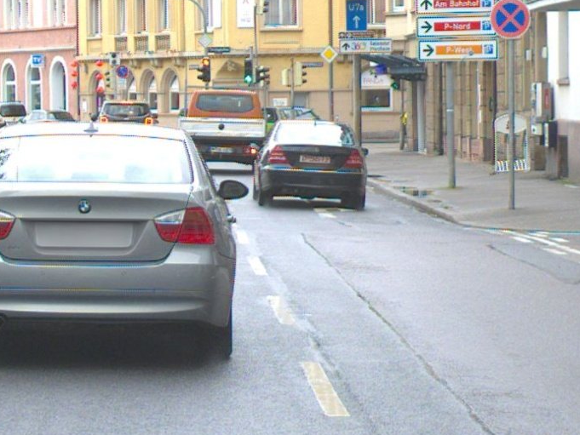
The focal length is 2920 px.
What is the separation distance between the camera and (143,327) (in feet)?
53.2

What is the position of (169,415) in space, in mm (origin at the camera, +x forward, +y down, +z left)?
(14257, 961, 586)

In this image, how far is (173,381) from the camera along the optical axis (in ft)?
52.8

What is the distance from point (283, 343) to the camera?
18622mm

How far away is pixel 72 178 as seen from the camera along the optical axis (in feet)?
55.4

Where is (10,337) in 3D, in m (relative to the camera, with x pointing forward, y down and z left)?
(16.58, 0.68, 1.59)

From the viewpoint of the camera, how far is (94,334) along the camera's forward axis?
1673 cm

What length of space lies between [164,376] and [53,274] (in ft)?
2.85

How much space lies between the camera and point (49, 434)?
13.7 m

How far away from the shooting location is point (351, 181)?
45067 mm

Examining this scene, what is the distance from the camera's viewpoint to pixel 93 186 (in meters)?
16.4

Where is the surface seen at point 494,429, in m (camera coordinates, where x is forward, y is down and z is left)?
(13.92, 1.00, -0.97)

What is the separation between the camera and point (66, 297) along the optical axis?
633 inches
